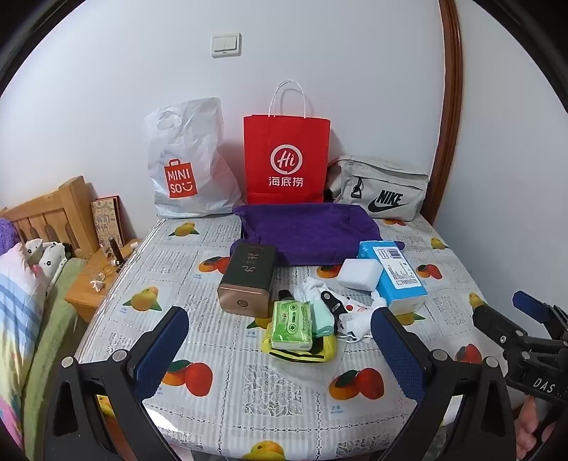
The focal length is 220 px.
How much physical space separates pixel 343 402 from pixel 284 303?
0.17 meters

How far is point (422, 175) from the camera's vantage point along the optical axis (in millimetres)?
582

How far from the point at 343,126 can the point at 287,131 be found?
0.23m

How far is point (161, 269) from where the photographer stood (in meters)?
0.42

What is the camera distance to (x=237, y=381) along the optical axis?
0.26 metres

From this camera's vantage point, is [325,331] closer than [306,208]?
Yes

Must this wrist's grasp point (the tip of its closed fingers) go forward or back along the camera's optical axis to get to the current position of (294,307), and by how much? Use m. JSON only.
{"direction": "forward", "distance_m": 0.165}

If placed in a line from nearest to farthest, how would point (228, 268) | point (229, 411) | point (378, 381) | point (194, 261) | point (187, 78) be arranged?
point (229, 411), point (378, 381), point (228, 268), point (194, 261), point (187, 78)

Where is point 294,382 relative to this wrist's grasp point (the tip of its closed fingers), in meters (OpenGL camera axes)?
(0.019, -0.153, -0.129)

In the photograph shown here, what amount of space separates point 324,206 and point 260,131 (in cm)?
27.3

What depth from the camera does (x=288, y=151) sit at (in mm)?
540

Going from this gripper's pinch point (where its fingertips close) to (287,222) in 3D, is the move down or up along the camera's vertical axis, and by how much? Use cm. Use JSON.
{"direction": "up", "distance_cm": 9.7}

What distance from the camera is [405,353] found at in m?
0.07

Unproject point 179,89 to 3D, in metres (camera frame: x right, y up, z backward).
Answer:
(-0.318, 0.496, -0.502)

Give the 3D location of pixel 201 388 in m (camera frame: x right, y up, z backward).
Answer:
(-0.109, -0.195, -0.240)

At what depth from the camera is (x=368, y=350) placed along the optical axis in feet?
0.97

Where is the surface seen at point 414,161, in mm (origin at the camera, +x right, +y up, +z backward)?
(512, 324, -673)

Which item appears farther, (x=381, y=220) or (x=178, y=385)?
(x=381, y=220)

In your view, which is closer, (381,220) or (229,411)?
(229,411)

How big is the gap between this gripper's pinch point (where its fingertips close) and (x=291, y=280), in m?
0.29

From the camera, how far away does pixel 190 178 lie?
0.49 metres

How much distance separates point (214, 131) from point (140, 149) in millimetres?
374

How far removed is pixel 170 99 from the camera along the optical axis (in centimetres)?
51.8

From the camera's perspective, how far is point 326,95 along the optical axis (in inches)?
21.62

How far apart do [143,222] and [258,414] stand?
832 mm

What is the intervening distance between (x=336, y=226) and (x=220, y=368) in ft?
1.46

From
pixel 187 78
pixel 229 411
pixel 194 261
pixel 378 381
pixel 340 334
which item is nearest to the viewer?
pixel 229 411
